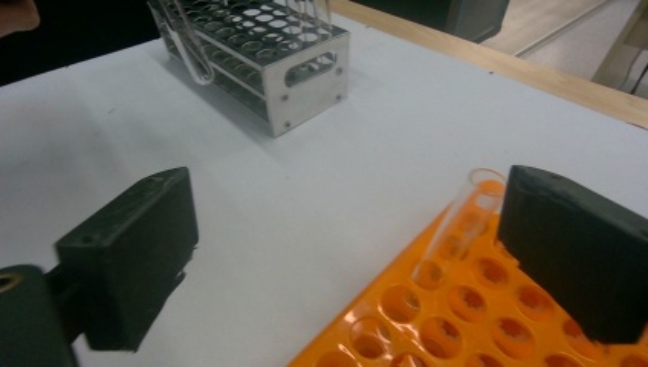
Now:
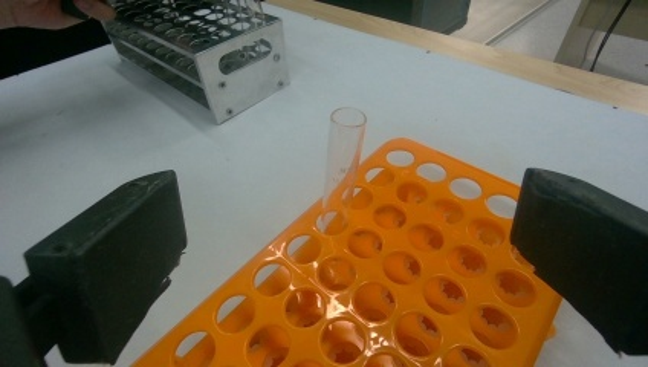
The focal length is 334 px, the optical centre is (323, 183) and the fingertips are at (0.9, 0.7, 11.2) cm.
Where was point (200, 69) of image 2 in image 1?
[267, 82]
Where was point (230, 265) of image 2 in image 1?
[298, 299]
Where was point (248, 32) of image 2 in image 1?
[315, 46]
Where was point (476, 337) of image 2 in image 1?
out of view
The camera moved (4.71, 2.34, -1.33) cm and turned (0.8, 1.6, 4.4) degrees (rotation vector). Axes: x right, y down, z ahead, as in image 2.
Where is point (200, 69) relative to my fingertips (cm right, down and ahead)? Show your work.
In image 1: (267, 82)
Lens distortion: small
With the camera's turn undone = (267, 82) rotated by (-0.8, -1.6, -4.4) degrees = (250, 91)
Parallax in x = 250 - 200 = 50 px
Pixels from centre = 250 - 323 = -73 px
Depth = (focal length × move right - pixels from centre × move ahead) / parallax = (334 × 4.71 - (-73) × (-1.33)) / 50 = (1573.14 - 97.09) / 50 = 1476.05 / 50 = 29.5 cm
Right of the camera = (x - centre x) × depth / focal length = (200 - 323) × 29.5 / 334 = -10.9 cm
Down from the camera = (y - centre y) × depth / focal length = (69 - 183) × 29.5 / 334 = -10.1 cm
Offset = (right, down, depth) - fingertips = (-10.9, -10.1, 29.5) - (0.9, 0.7, 11.2) = (-11.8, -10.8, 18.3) cm
If I closed now, would that point be between the fingertips? no
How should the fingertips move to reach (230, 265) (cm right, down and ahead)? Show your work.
In image 1: (298, 299)
Lens distortion: small
With the camera's turn undone = (298, 299) rotated by (-0.8, -1.6, -4.4) degrees = (298, 306)
Parallax in x = 298 - 230 = 68 px
Pixels from centre = 298 - 323 = -25 px
Depth = (focal length × move right - pixels from centre × move ahead) / parallax = (334 × 4.71 - (-25) × (-1.33)) / 68 = (1573.14 - 33.25) / 68 = 1539.89 / 68 = 22.6 cm
Right of the camera = (x - centre x) × depth / focal length = (230 - 323) × 22.6 / 334 = -6.3 cm
Down from the camera = (y - centre y) × depth / focal length = (265 - 183) × 22.6 / 334 = 5.5 cm
Offset = (right, down, depth) - fingertips = (-6.3, 5.5, 22.6) - (0.9, 0.7, 11.2) = (-7.2, 4.8, 11.4) cm
If I closed now, would that point be between the fingertips? no
